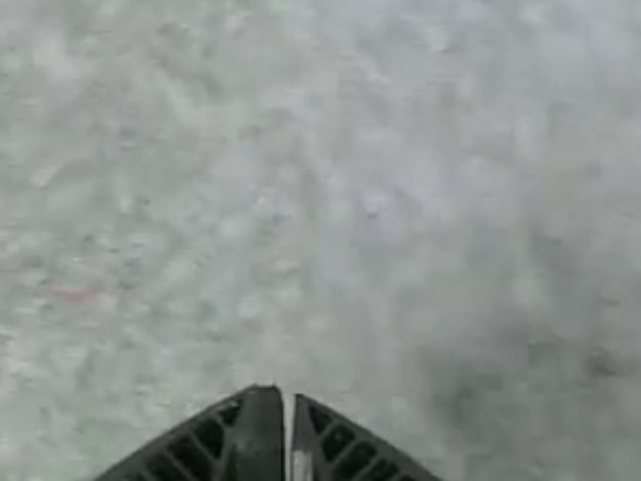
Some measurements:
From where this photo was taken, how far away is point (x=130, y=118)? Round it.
Depth: 25 cm.
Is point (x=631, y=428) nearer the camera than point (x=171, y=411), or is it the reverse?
point (x=171, y=411)
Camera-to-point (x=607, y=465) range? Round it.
Somewhere near 28 cm.
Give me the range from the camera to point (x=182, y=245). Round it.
Somewhere near 25 cm.
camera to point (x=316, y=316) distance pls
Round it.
It's 26 cm away.
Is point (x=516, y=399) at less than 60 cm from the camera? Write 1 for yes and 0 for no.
1
